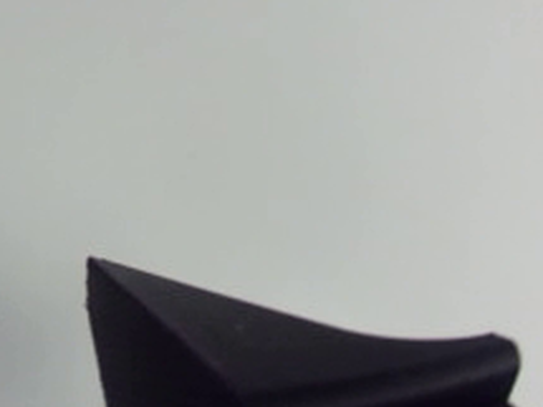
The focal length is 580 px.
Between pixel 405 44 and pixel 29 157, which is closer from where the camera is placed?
pixel 29 157

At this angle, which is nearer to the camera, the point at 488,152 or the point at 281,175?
the point at 281,175

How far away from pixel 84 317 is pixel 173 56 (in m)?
0.133

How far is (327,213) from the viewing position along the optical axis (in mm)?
261

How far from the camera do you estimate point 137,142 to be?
9.85 inches

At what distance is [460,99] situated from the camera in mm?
309

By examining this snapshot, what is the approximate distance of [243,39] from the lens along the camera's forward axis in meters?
0.288

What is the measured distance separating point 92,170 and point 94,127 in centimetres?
2.1

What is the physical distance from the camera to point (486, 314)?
26.4 cm

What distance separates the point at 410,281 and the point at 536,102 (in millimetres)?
151

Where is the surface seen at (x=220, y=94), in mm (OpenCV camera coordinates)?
(-24, -51, 271)

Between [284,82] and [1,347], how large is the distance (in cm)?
17.9

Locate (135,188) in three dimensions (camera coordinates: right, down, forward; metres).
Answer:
(-0.058, -0.006, 0.242)

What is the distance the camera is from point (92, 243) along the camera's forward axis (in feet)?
0.746

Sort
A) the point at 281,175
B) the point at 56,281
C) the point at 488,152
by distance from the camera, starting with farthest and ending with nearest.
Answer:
1. the point at 488,152
2. the point at 281,175
3. the point at 56,281

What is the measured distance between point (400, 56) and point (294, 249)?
5.11 inches

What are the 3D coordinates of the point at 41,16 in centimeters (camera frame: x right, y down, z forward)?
(-11.4, -9.5, 26.4)

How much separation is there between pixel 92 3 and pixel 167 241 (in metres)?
0.133

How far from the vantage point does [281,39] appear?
29.4 cm

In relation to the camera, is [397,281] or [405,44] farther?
[405,44]

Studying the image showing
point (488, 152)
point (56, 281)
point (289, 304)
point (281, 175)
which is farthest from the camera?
point (488, 152)

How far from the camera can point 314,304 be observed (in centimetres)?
24.3

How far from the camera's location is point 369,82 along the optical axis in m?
0.297
